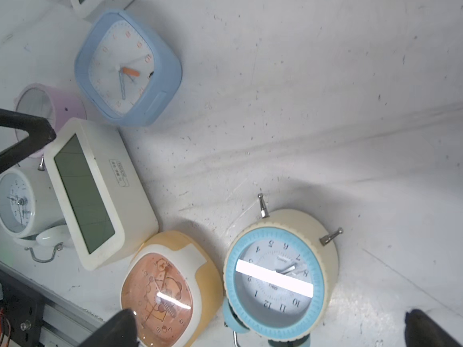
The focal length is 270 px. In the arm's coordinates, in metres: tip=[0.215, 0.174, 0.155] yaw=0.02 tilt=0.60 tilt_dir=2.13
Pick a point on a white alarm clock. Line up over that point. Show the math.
White alarm clock: pixel (104, 203)
Going straight down, the gripper lands at: (319, 256)
Gap right in the picture ≈ -0.209 m
Gap up in the picture ≈ 0.027 m
Picture right, in the arm's axes = (cos(yaw), sin(yaw)) = (cos(0.02), sin(0.02)) = (1.000, 0.020)
Picture up, in the arm's axes = (-sin(yaw), cos(yaw)) = (-0.020, 1.000)
Move = gap right × picture right + gap up × picture up = -0.209 × (1.000, 0.020) + 0.027 × (-0.020, 1.000) = (-0.210, 0.023) m
New position = tip + move = (0.215, 0.174) + (-0.210, 0.023) = (0.005, 0.197) m
Distance to move = √((-0.210)² + 0.023²) = 0.211 m
Already lined up (within 0.02 m)? 0.211 ≥ 0.02, so no
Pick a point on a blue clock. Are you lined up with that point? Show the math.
Blue clock: pixel (128, 70)
Going straight down, the gripper lands at: (319, 256)
Gap right in the picture ≈ -0.194 m
Gap up in the picture ≈ 0.151 m
Picture right, in the arm's axes = (cos(yaw), sin(yaw)) = (cos(0.02), sin(0.02)) = (1.000, 0.020)
Picture up, in the arm's axes = (-sin(yaw), cos(yaw)) = (-0.020, 1.000)
Move = gap right × picture right + gap up × picture up = -0.194 × (1.000, 0.020) + 0.151 × (-0.020, 1.000) = (-0.197, 0.147) m
New position = tip + move = (0.215, 0.174) + (-0.197, 0.147) = (0.018, 0.321) m
Distance to move = √((-0.197)² + 0.147²) = 0.246 m
Lined up (within 0.02 m)? 0.246 ≥ 0.02, so no
